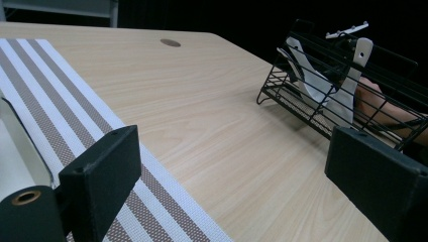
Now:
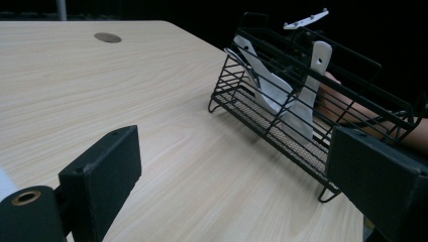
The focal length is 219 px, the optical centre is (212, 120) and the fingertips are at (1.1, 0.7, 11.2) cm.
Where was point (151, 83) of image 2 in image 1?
[208, 78]
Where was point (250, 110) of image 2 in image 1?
[295, 102]
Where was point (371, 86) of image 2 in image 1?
[408, 81]
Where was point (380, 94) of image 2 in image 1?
[417, 89]
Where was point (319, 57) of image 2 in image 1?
[361, 51]
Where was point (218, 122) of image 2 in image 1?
[265, 112]
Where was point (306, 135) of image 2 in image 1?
[347, 119]
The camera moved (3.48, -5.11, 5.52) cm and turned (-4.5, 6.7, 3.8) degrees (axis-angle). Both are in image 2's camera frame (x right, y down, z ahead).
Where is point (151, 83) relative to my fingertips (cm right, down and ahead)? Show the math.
Same point in image 1: (208, 78)
Lens distortion: small
With the camera's turn undone = (208, 78) rotated by (4.5, -6.7, -3.8) degrees = (178, 61)
Disparity in x = 178 − 151 = 27 px
Pixels from centre = 178 − 212 = -34 px
Depth = (focal length × move right − pixels from centre × move ahead) ÷ disparity = (219 × 3.48 − (-34) × 5.52) ÷ 27 = (762.12 − (-187.68)) ÷ 27 = 949.8 ÷ 27 = 35.2 cm
Right of the camera = (x − centre x) × depth ÷ focal length = (151 − 212) × 35.2 ÷ 219 = -9.8 cm
Down from the camera = (y − centre y) × depth ÷ focal length = (83 − 120) × 35.2 ÷ 219 = -5.9 cm
From the fingertips = (right, down, depth) − fingertips = (-9.8, -5.9, 35.2) − (1.1, 0.7, 11.2) = (-10.9, -6.6, 24.0) cm
Between the fingers? no
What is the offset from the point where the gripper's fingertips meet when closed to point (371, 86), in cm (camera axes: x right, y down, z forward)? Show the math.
Same point in image 1: (408, 81)
Lens distortion: small
With the camera's turn undone = (408, 81) rotated by (4.5, -6.7, -3.8) degrees = (366, 56)
Disparity in y = 56 − 86 = -30 px
Pixels from centre = 56 − 120 = -64 px
Depth = (focal length × move down − pixels from centre × move ahead) ÷ disparity = (219 × (-5.11) − (-64) × 5.52) ÷ (-30) = (-1119.09 − (-353.28)) ÷ (-30) = -765.81 ÷ (-30) = 25.5 cm
Right of the camera ≈ 18.7 cm
Down from the camera ≈ -4.1 cm
From the fingertips = (right, down, depth) − fingertips = (18.7, -4.1, 25.5) − (1.1, 0.7, 11.2) = (17.6, -4.8, 14.3) cm
Between the fingers? no
